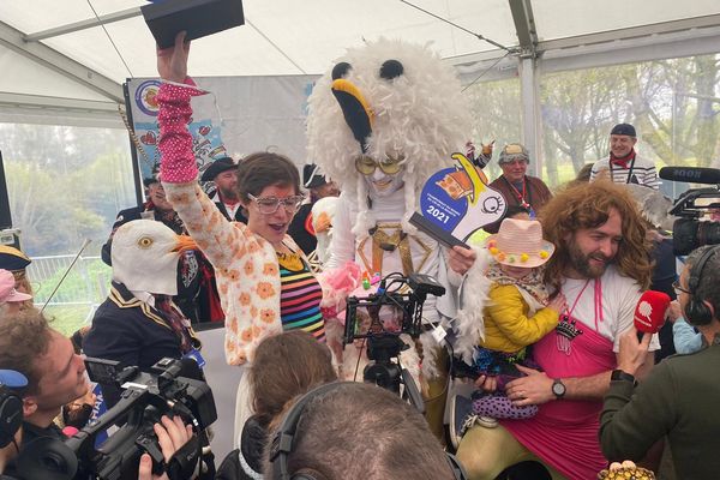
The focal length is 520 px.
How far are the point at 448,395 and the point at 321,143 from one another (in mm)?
1110

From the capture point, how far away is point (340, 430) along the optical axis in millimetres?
600

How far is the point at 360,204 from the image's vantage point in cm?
203

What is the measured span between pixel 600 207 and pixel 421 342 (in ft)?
2.53

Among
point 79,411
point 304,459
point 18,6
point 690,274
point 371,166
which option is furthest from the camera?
point 18,6

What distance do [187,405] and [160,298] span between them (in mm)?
975

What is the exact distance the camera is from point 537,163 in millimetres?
5238

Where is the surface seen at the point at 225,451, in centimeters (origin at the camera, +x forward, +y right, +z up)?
(222, -58, -91)

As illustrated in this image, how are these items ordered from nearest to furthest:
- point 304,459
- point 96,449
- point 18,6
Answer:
point 304,459 < point 96,449 < point 18,6

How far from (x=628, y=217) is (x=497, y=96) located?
3.78m

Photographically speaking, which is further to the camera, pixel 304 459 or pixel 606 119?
pixel 606 119

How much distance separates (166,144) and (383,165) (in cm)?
81

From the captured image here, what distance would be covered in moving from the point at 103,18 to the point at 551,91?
4281mm

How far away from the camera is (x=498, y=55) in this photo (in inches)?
200

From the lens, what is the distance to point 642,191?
2.46 m

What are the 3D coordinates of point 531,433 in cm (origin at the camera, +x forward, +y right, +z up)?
(179, 59, -67)

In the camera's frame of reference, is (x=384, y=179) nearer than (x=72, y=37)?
Yes

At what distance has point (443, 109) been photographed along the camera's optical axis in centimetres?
195

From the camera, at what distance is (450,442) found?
2.06 meters

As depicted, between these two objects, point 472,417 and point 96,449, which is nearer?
point 96,449

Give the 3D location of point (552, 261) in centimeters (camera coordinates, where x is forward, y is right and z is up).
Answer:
(187, 69, -8)

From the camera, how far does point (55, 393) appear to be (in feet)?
4.12

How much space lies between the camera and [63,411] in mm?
1675
